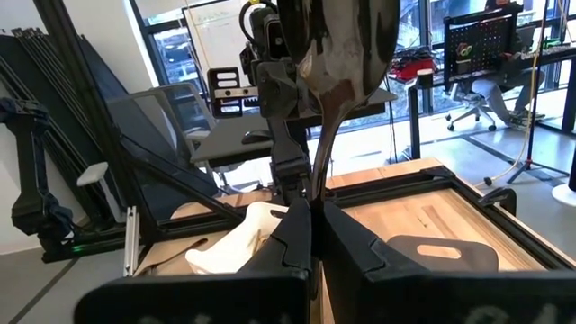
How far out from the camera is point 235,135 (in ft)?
4.170

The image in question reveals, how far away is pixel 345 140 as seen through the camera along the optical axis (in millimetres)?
3506

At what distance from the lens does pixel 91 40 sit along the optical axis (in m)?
2.965

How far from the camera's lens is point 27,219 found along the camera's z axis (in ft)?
2.122

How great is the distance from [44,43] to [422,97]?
12.642 feet

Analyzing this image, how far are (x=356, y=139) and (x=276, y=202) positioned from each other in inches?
113.12

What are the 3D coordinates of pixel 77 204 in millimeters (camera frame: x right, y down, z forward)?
(-2093, 417, 2796)

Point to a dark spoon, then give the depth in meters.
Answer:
(346, 45), 0.083 meters

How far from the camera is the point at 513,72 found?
2.009 m

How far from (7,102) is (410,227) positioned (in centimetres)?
89.0

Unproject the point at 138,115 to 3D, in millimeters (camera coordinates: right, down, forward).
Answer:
(-1096, -325, 2041)

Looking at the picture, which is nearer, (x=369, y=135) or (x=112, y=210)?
(x=112, y=210)

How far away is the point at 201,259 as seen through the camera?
49.7cm

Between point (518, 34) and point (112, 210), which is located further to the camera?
point (518, 34)

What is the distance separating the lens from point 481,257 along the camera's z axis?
0.388 meters

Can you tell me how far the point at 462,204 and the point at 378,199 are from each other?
0.173m

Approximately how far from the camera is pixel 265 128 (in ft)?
4.251

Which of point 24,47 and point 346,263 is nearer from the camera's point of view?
point 346,263
